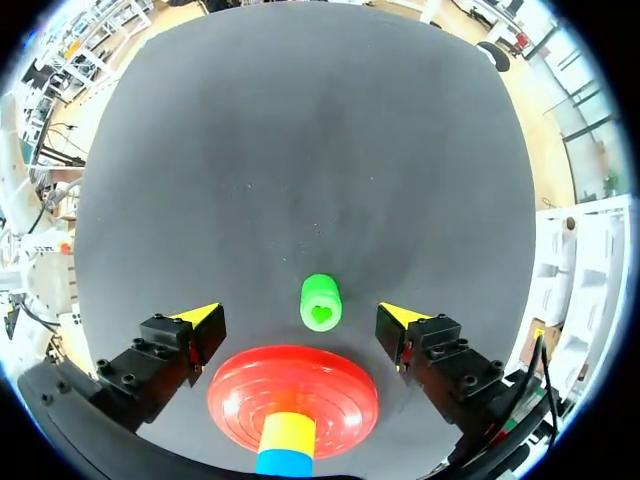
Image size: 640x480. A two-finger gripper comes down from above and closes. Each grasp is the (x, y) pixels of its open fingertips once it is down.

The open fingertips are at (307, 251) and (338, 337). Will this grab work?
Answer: Yes

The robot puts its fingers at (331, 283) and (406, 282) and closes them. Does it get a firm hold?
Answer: No

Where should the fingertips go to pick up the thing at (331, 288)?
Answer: [[288, 297], [353, 294]]

